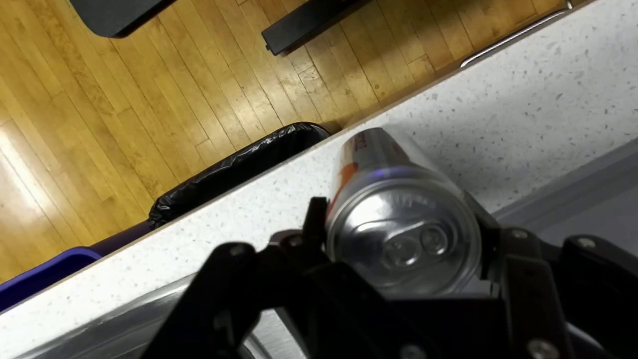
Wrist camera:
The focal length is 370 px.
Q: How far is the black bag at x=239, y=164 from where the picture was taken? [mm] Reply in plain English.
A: The black bag at x=239, y=164 sits 593 mm from the camera.
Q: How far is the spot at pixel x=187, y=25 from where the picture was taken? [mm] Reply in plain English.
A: The spot at pixel x=187, y=25 sits 1032 mm from the camera.
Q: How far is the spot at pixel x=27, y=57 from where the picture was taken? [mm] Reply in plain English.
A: The spot at pixel x=27, y=57 sits 1127 mm from the camera.
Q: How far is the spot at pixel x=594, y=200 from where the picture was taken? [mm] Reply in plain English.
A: The spot at pixel x=594, y=200 sits 225 mm from the camera.
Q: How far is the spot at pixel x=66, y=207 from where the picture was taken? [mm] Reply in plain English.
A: The spot at pixel x=66, y=207 sits 1230 mm from the camera.
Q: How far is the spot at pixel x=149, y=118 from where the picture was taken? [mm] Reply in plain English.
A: The spot at pixel x=149, y=118 sits 1113 mm from the camera.
